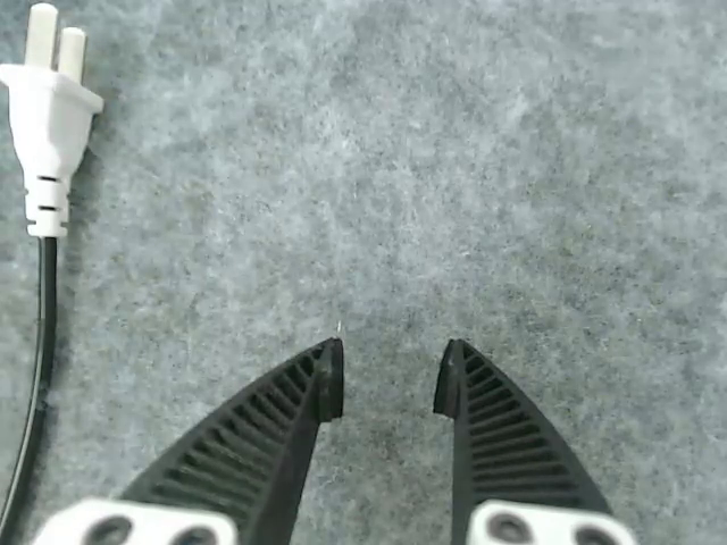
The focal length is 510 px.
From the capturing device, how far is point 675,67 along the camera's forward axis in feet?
0.506

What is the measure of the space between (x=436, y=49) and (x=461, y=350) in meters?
0.086

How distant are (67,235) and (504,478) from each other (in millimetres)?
119

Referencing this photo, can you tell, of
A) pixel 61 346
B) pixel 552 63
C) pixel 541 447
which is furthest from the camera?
pixel 552 63

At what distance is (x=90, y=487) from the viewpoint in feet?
0.416

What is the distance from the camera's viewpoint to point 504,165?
146 mm

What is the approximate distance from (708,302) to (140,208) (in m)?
0.160

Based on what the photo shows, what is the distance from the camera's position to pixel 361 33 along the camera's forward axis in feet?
0.475

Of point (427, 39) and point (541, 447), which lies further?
point (427, 39)

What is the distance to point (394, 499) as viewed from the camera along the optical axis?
0.134 m

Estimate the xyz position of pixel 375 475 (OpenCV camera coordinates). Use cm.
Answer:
(0.0, 5.3, 13.4)

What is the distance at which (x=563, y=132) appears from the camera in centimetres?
14.9

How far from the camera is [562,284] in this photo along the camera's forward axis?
14.4 cm

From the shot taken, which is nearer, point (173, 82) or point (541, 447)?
point (541, 447)

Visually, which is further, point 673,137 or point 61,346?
point 673,137

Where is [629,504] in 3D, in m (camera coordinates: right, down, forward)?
(0.070, 0.063, 0.140)

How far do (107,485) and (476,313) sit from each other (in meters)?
0.104

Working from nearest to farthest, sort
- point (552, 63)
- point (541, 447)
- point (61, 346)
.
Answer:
point (541, 447) < point (61, 346) < point (552, 63)

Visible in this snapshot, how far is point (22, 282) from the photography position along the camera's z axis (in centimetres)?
13.0

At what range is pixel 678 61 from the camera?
15.5 cm

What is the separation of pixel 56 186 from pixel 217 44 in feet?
0.184

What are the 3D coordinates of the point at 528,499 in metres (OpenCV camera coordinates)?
(0.024, 0.035, 0.080)

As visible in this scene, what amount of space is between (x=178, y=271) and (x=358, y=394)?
0.057 meters
